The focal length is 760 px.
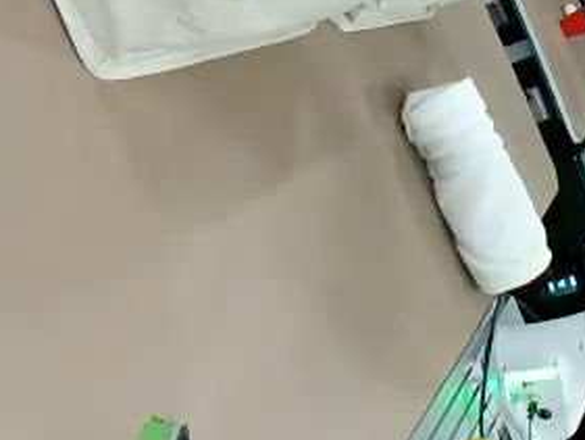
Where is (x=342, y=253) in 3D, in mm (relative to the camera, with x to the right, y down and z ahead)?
(37, 25, 558)

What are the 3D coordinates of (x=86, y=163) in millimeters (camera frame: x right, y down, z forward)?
(-108, -29, 384)

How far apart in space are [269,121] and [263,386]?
7.69 inches

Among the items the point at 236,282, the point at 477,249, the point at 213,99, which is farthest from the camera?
the point at 477,249

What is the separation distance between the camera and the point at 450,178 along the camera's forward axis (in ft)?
2.31

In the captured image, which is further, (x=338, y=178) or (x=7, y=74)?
(x=338, y=178)

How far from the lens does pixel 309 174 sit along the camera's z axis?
55.5cm

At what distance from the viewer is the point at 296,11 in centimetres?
47.6

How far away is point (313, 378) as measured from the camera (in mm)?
478

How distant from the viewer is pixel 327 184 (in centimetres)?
57.2

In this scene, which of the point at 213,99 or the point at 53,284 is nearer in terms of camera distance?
the point at 53,284

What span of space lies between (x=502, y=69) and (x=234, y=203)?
0.74 meters

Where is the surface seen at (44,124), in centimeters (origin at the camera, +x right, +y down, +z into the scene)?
(-12.6, -4.8, 36.8)

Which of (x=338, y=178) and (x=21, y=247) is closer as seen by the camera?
(x=21, y=247)

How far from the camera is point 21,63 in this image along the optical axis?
0.37 metres

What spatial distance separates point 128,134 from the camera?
1.363 ft

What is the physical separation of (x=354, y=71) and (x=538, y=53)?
1.34 metres

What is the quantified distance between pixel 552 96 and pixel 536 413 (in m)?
1.09

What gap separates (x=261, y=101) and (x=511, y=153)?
564 millimetres

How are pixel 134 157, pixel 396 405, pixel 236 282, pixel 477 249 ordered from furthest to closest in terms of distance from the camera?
pixel 477 249 → pixel 396 405 → pixel 236 282 → pixel 134 157

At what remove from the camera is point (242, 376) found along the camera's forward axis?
427 mm

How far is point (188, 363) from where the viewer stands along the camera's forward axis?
397 millimetres

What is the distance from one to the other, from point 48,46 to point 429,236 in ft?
1.36
